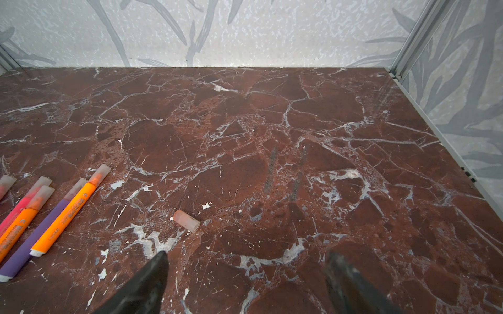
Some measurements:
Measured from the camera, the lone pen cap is 24 cm away.
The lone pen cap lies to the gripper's left.
